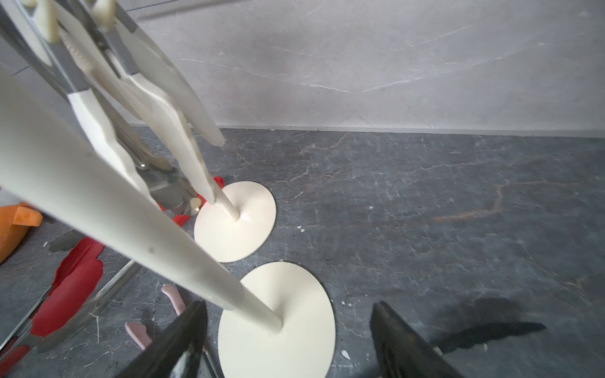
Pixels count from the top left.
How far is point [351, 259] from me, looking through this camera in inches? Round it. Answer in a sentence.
As far as I can tell, point [351, 259] is 11 in from the camera.
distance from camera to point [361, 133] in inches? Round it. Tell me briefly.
Looking through the camera, point [361, 133] is about 16 in away.
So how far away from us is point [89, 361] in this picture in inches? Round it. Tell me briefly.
The depth of point [89, 361] is 11 in.
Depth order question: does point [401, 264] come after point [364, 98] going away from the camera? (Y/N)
N
